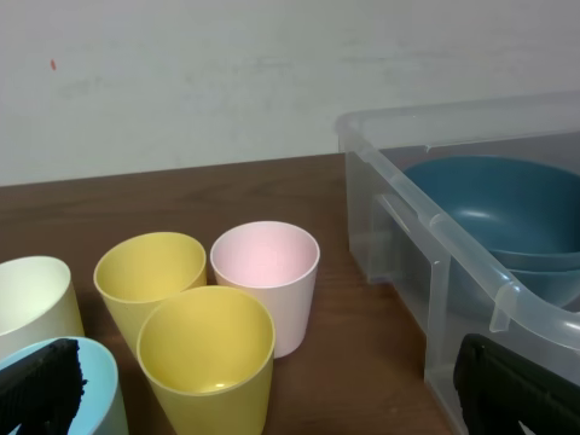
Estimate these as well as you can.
Operator: Cutting a strip off one side of this photo to lose the pink cup at (x=266, y=251) but keep the yellow cup at (x=151, y=267), which side should I cut, right or left?
A: left B: right
Robot: B: right
Operator: For a person standing opposite the camera and facing it, which side of the white cup at (x=9, y=309) is the yellow cup at (x=151, y=267) on from their point of view, left or right?
A: left B: right
Robot: A: left
Operator: Say someone nudges the white cup at (x=9, y=309) straight away from the middle of the picture. Would it slide left or right?
A: left B: right
Robot: A: left
